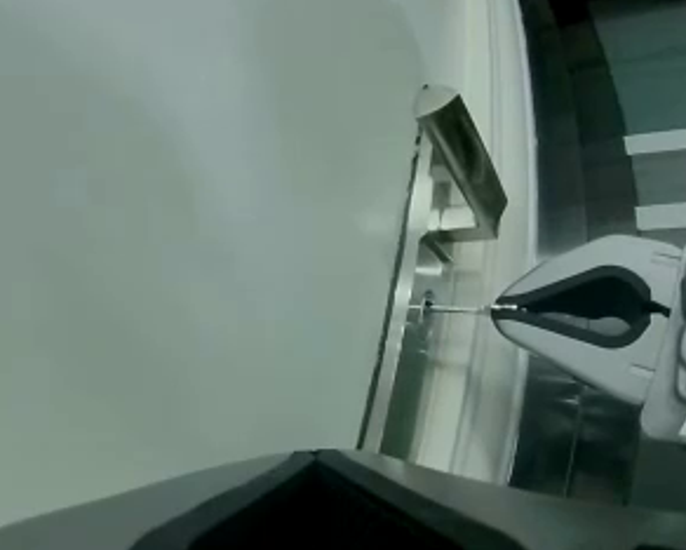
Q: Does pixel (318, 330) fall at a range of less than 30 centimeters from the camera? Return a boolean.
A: True
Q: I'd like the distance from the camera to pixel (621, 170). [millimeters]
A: 635 millimeters
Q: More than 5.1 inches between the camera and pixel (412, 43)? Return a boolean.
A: True
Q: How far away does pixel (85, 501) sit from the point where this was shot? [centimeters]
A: 9.0 centimeters
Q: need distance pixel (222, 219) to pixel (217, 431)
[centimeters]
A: 8.9 centimeters
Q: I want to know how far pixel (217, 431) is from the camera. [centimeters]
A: 13.4 centimeters
